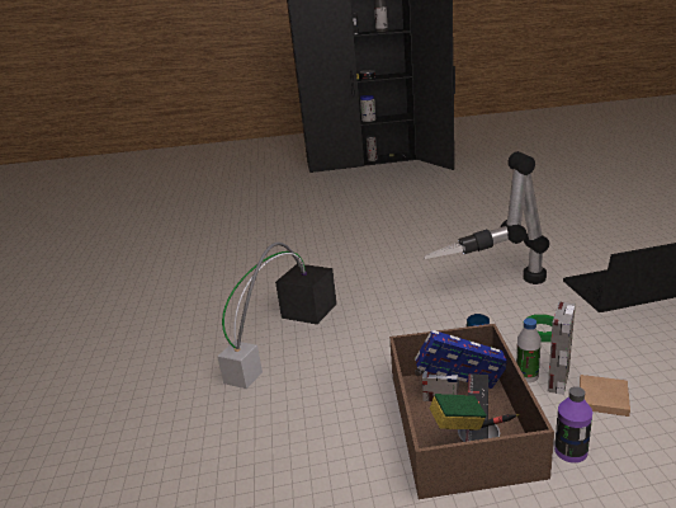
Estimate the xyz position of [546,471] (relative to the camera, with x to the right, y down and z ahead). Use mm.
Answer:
(398, 418, 1061)

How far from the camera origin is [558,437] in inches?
43.37

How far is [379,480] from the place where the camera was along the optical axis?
1126mm

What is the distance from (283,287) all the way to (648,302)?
41.73 inches

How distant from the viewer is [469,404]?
43.69 inches

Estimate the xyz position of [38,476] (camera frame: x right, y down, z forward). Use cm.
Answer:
(-61.7, 46.3, 125.9)

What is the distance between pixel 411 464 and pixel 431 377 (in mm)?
212

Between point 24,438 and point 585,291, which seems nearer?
point 24,438

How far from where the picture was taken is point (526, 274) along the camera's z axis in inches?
69.03

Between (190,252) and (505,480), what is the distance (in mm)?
1538

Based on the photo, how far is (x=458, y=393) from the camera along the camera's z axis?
4.354 ft

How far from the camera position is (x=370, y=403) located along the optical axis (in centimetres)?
133.8

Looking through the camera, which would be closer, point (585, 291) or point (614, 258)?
point (614, 258)

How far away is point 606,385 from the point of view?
126.1 cm

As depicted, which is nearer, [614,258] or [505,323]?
[614,258]

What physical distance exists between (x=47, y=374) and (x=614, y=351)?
148.5 cm

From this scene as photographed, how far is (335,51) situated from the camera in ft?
9.231
